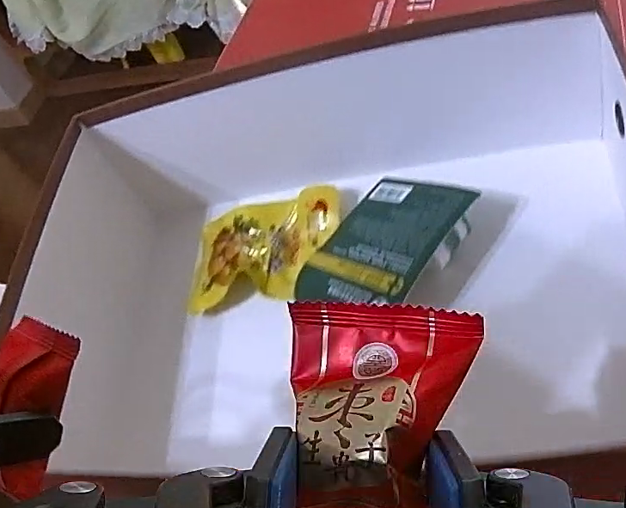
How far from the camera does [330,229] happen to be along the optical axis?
40.0 cm

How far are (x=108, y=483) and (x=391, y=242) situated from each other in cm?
19.9

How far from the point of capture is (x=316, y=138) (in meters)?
0.400

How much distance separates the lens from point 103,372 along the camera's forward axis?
0.385 meters

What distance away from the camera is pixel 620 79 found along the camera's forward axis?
0.281 m

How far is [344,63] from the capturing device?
349 mm

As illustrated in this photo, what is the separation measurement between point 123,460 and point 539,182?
0.301m

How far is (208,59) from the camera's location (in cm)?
168.8

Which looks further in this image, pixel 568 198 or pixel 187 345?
pixel 187 345

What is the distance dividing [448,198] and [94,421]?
0.246 metres

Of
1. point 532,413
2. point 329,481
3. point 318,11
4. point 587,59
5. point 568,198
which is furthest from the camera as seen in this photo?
point 318,11

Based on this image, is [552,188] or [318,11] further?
[318,11]

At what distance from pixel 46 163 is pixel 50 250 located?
1563 mm

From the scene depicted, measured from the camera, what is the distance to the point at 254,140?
1.336 ft

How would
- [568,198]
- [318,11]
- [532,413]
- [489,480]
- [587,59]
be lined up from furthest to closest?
[318,11], [568,198], [587,59], [532,413], [489,480]

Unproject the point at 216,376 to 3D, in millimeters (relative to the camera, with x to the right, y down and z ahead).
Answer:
(-58, 73, 378)

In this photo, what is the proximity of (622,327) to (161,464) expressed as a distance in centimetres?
27.0

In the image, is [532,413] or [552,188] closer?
[532,413]

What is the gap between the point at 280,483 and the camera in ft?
0.344

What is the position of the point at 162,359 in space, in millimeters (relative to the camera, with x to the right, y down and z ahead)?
(-96, 67, 400)

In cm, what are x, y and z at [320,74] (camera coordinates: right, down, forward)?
(0.3, -10.3, 35.8)

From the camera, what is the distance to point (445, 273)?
360 mm

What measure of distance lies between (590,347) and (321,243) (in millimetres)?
174
